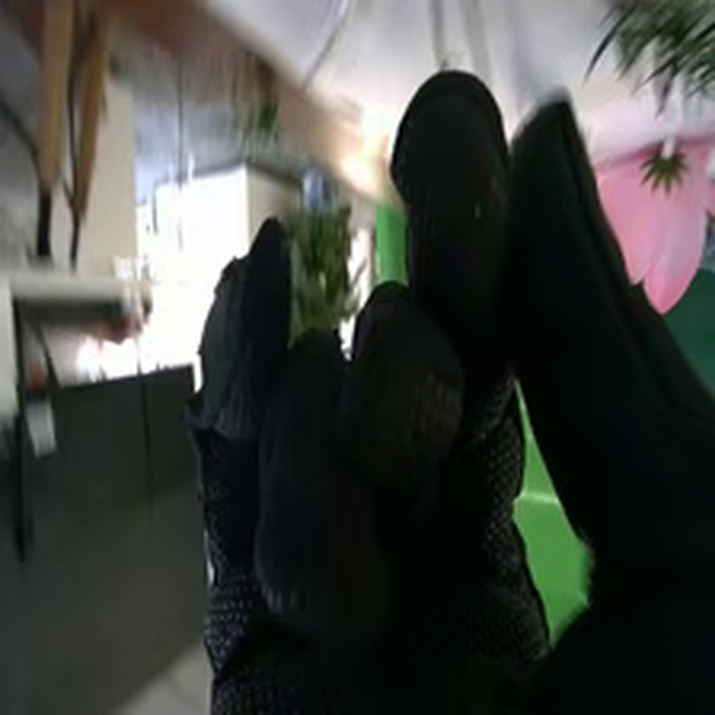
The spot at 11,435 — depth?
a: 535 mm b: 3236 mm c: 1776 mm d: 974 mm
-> a
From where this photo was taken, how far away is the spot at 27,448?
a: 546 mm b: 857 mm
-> a
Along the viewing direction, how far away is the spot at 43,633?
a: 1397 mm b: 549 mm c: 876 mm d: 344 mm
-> b
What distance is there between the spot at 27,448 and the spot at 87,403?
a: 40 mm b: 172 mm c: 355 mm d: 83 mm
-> d
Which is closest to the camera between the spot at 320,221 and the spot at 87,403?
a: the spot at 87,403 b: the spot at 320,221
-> a
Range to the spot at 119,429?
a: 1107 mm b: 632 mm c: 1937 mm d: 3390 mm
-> b
